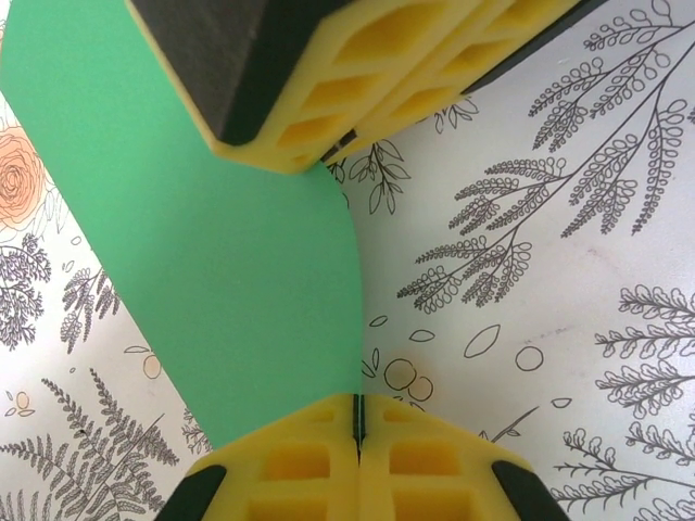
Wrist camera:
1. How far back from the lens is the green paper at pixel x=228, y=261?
128mm
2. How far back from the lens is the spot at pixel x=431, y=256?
109mm
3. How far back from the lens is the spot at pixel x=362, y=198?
116mm
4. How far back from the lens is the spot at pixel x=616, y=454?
93mm
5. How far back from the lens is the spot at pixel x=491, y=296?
103mm
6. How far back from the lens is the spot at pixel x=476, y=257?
105mm
